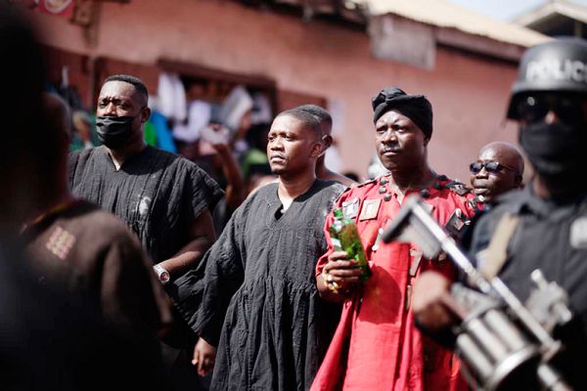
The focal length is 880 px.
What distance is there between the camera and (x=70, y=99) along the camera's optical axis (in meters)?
9.37

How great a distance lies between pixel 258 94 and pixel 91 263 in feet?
29.4

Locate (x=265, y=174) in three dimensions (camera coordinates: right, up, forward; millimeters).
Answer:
(-307, 232, 9688)

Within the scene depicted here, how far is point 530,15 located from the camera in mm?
18281

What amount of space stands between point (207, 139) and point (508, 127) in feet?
26.0

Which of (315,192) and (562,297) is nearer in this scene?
(562,297)

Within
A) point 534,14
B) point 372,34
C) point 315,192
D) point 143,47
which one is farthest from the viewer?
point 534,14

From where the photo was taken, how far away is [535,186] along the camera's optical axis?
3.12 m

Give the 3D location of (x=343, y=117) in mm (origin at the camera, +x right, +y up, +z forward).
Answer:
(737, 1137, 12844)

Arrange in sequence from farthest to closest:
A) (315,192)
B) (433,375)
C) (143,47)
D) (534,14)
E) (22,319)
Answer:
(534,14)
(143,47)
(315,192)
(433,375)
(22,319)

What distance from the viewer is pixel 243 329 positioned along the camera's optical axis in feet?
17.0

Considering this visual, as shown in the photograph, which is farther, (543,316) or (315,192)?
(315,192)

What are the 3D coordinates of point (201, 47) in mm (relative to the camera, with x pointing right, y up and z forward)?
(-1145, 1835, 10875)

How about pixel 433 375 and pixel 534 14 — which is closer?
pixel 433 375

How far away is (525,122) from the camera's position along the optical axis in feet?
10.1

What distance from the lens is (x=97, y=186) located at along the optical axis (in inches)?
219

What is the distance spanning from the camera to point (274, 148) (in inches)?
214

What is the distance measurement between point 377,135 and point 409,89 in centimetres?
935

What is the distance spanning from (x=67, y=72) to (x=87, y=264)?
699 cm

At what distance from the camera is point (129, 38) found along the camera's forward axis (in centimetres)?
1009

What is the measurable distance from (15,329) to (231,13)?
29.4ft

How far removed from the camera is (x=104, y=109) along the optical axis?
555cm

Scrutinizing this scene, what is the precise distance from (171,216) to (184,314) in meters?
0.63
